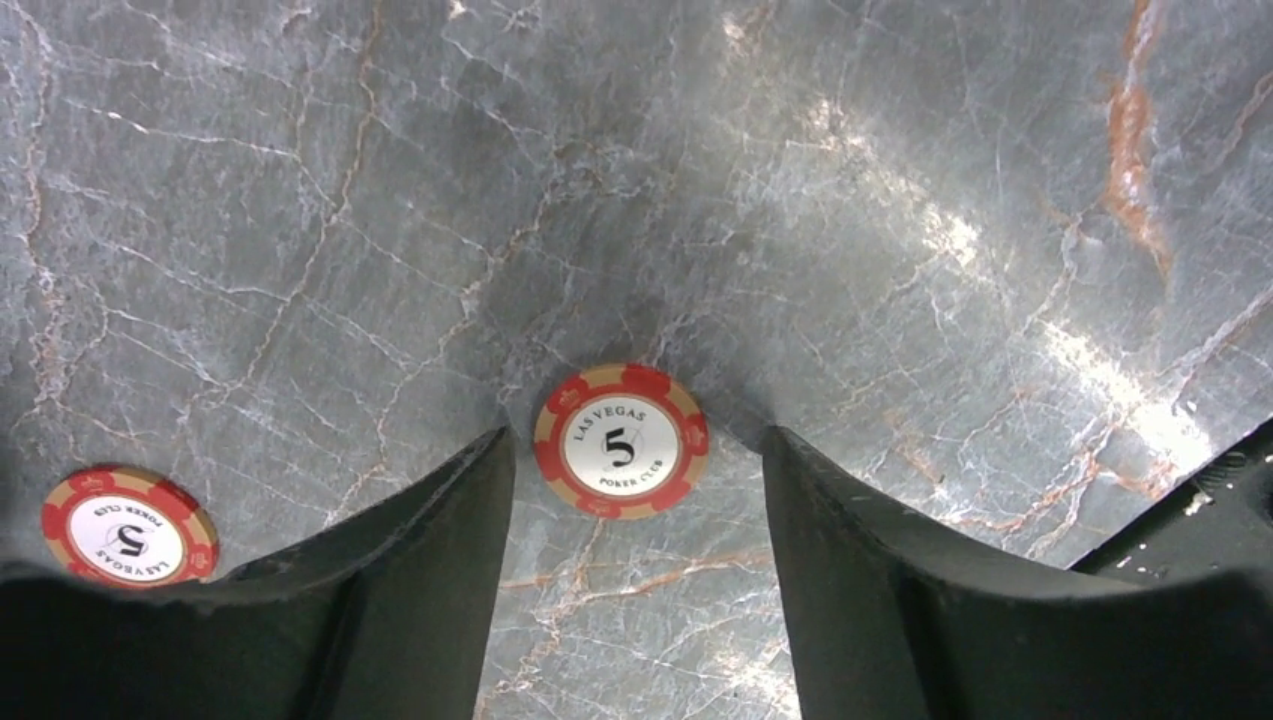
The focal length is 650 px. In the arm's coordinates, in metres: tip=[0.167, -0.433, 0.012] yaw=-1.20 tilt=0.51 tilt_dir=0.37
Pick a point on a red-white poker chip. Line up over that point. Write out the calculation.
Red-white poker chip: pixel (620, 428)
Spot straight below the gripper: (638, 443)
Gap right in the picture ≈ -0.005 m
Gap up in the picture ≈ 0.004 m
Picture right, in the arm's axes = (cos(yaw), sin(yaw)) = (cos(-1.20), sin(-1.20)) = (0.362, -0.932)
Picture up, in the arm's axes = (-sin(yaw), cos(yaw)) = (0.932, 0.362)
Move = gap right * picture right + gap up * picture up = -0.005 * (0.362, -0.932) + 0.004 * (0.932, 0.362) = (0.002, 0.006) m
New position = tip + move = (0.167, -0.433) + (0.002, 0.006) = (0.169, -0.427) m
Length of the move = sqrt(0.002^2 + 0.006^2) = 0.006 m
Lined up before the move (within 0.02 m)? 0.006 < 0.02, so yes
